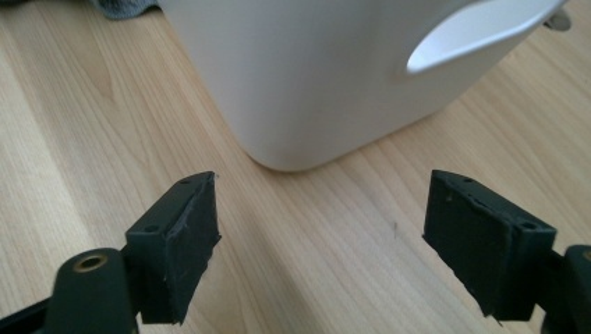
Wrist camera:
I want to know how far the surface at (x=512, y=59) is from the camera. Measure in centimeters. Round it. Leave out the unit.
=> 27
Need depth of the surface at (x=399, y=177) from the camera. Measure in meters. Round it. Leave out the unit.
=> 0.19
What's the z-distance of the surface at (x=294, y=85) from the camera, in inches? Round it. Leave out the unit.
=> 4
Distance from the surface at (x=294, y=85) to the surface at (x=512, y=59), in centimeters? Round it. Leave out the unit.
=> 26
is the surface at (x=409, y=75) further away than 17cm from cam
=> no
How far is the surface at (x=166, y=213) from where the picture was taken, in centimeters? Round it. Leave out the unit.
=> 7
